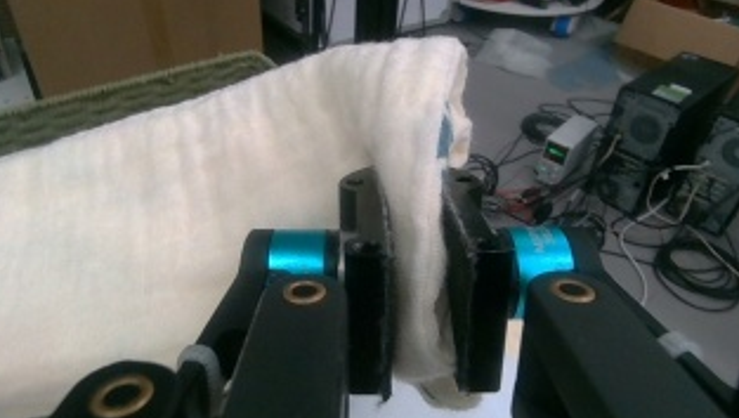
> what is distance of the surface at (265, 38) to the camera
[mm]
The camera is 2408 mm from the surface at (265, 38).
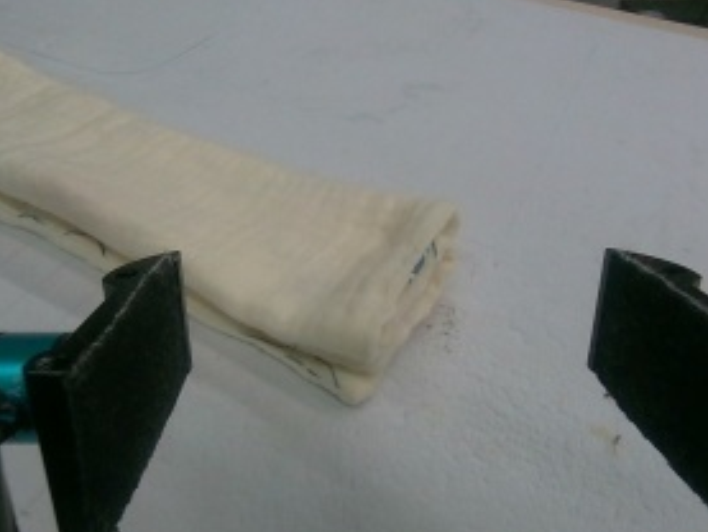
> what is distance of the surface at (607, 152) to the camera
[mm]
The camera is 260 mm from the surface at (607, 152).
